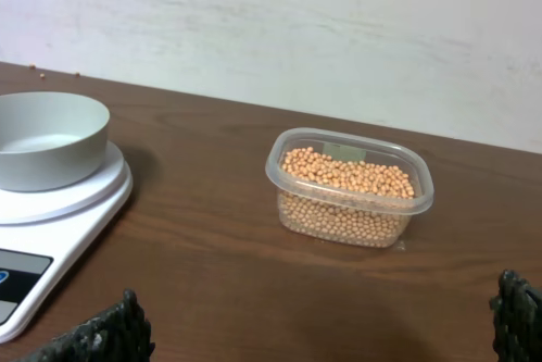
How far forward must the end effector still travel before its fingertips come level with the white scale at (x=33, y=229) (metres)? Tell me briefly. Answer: 0.171 m in the pointing direction.
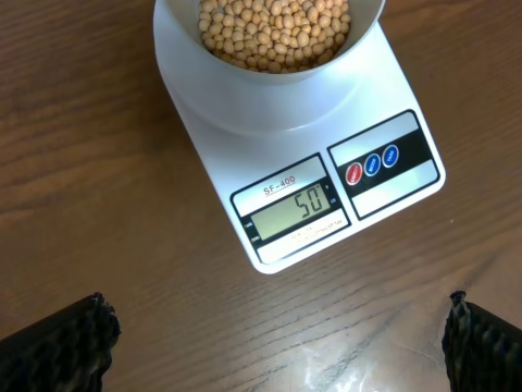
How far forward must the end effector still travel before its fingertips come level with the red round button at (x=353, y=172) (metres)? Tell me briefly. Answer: 0.155 m in the pointing direction.
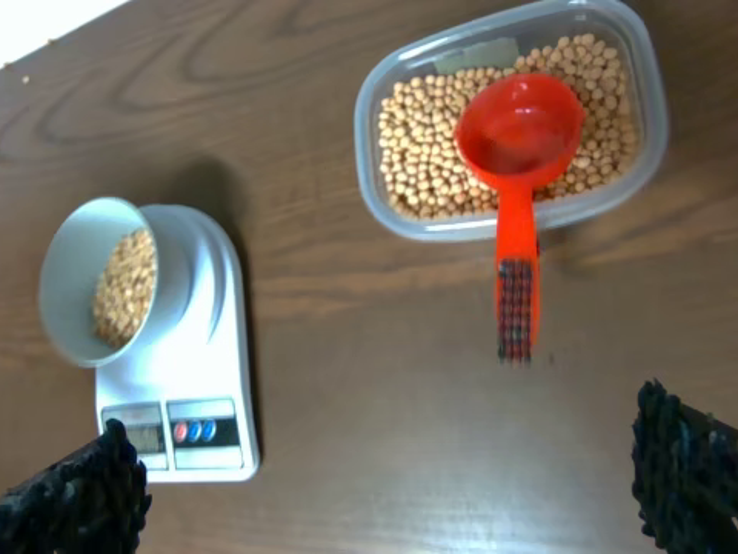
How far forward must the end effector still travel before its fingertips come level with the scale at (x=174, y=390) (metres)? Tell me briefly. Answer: 0.247 m in the pointing direction.
